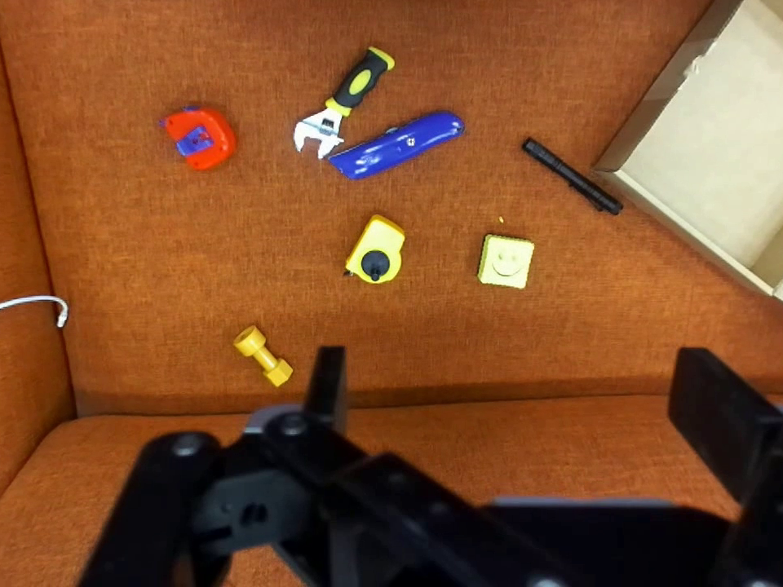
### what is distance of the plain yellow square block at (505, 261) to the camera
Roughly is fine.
The camera is 64 cm from the plain yellow square block at (505, 261).

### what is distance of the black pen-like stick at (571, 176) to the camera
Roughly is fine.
The camera is 63 cm from the black pen-like stick at (571, 176).

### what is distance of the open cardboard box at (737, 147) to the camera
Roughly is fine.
The camera is 65 cm from the open cardboard box at (737, 147).

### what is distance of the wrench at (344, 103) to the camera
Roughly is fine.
The camera is 58 cm from the wrench at (344, 103).

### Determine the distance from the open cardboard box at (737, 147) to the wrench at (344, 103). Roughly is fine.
Approximately 43 cm.

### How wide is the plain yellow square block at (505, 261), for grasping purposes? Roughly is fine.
I'd put it at 5 cm.

